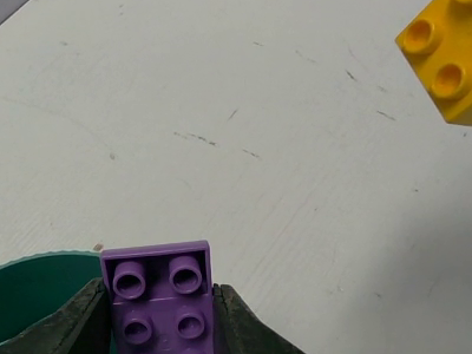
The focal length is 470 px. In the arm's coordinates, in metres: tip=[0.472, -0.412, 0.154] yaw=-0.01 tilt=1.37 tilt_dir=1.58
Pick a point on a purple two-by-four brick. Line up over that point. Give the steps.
Purple two-by-four brick: at (158, 284)
Where the gripper would land: (163, 293)
Error right in the picture ≈ 0.000 m
Error up in the picture ≈ -0.002 m
Picture right, in the arm's axes = (cos(yaw), sin(yaw)) = (cos(-0.01), sin(-0.01)) = (1.000, -0.010)
Picture up, in the arm's axes = (-sin(yaw), cos(yaw)) = (0.010, 1.000)
Move = error right × picture right + error up × picture up = 0.000 × (1.000, -0.010) + (-0.002) × (0.010, 1.000) = (0.000, -0.002) m
Target = tip + move = (0.472, -0.412) + (0.000, -0.002) = (0.472, -0.414) m
Length of the move = √(0.000² + (-0.002)²) = 0.002 m
Lined up before moving (within 0.02 m)? 0.002 < 0.02, so yes
